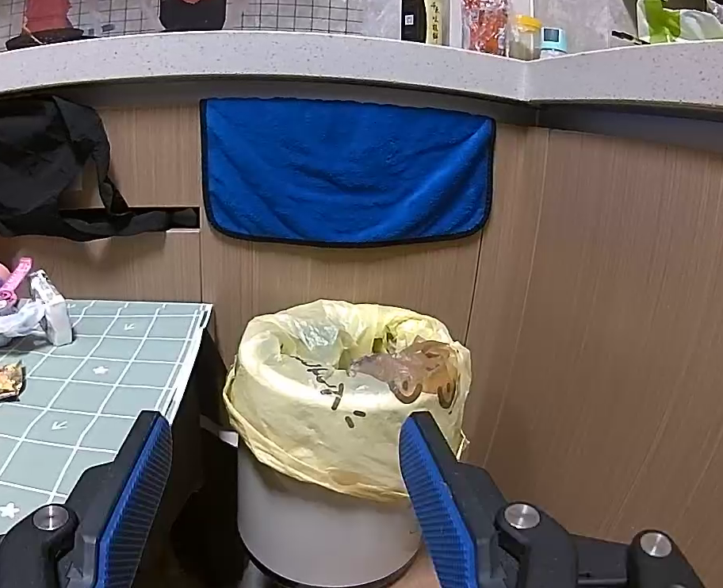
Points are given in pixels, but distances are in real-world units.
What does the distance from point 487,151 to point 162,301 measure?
0.458 m

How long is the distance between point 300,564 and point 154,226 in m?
0.433

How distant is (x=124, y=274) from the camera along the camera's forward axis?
56.5 cm

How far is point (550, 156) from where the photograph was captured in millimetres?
548

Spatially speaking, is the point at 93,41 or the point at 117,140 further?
the point at 117,140

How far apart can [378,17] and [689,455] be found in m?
1.071

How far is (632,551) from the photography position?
70mm

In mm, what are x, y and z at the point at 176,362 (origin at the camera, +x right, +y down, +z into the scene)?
(-180, 67, 450)

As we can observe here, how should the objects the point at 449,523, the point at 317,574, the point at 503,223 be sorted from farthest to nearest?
the point at 503,223 > the point at 317,574 > the point at 449,523

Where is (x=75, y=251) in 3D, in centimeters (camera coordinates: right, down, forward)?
(-36.1, -5.6, 54.3)

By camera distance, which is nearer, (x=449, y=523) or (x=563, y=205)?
(x=449, y=523)

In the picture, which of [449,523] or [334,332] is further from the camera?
[334,332]

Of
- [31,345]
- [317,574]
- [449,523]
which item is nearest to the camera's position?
[449,523]

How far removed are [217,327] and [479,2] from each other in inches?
27.73

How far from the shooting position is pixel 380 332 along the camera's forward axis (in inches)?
23.34

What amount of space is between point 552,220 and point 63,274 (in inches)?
24.39

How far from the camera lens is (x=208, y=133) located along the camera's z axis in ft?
1.703

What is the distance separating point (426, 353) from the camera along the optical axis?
1.561 ft

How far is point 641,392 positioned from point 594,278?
0.133m

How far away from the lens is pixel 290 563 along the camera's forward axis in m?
0.485

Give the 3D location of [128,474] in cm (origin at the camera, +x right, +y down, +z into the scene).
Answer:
(-4.4, 3.5, 8.1)

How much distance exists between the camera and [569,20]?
76.9 centimetres

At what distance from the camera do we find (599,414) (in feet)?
1.474
